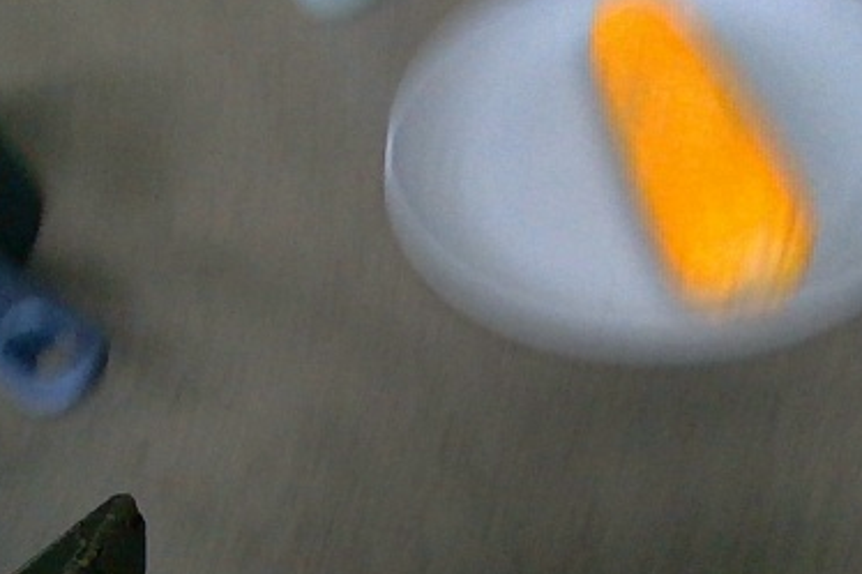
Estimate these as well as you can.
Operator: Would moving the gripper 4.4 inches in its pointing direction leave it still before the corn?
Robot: yes
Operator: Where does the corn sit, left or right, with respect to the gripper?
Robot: right
